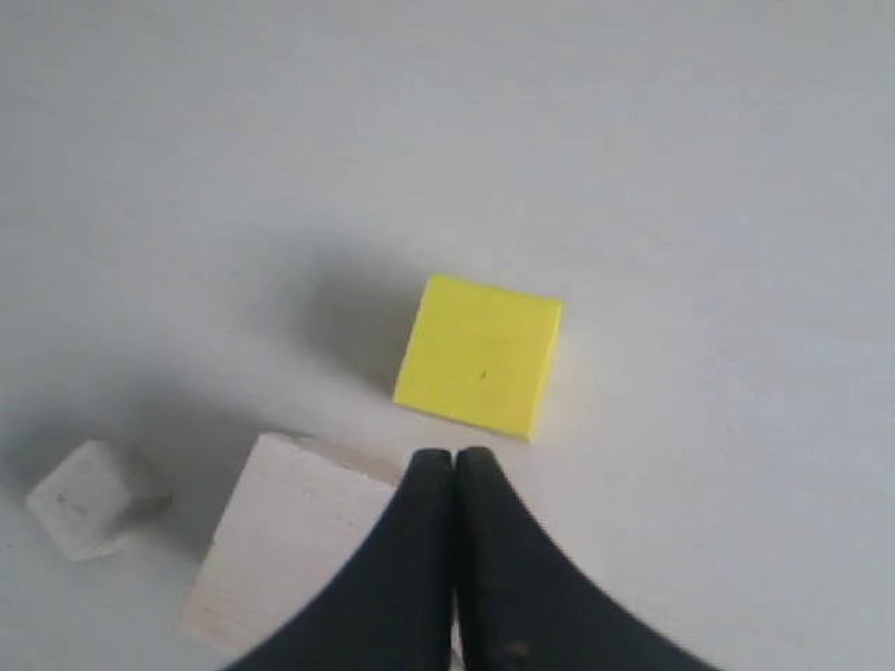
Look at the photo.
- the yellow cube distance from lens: 29.0 cm
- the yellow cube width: 6.0 cm
